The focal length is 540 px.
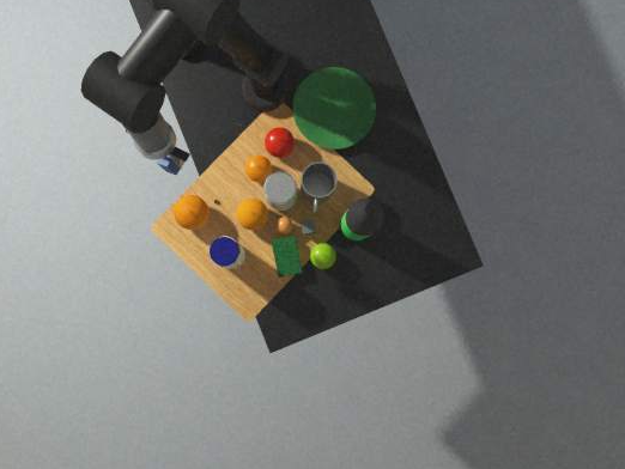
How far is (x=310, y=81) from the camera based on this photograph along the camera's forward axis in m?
1.327

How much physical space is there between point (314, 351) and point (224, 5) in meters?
1.660

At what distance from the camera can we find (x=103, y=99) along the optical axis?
764 mm

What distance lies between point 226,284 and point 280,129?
38.7 cm

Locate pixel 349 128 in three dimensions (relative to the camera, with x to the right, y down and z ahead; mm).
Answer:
(88, -259, 1332)

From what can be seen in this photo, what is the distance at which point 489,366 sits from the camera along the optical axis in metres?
2.203

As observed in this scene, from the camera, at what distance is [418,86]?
90.70 inches

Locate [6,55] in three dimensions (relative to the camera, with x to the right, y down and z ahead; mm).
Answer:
(-1278, -747, 2247)

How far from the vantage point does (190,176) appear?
7.314 ft

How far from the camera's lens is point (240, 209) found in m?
1.248

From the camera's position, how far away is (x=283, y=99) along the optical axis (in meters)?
1.318

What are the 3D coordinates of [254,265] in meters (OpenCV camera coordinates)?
(-0.141, 0.073, 1.295)

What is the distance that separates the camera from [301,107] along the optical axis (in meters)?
1.323

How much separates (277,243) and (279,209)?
8.2cm

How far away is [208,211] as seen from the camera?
126.7 centimetres

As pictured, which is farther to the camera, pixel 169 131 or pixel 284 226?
pixel 284 226

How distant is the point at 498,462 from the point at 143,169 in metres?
1.876

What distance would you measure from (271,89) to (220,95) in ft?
0.495

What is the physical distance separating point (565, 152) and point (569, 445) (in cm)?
120.3
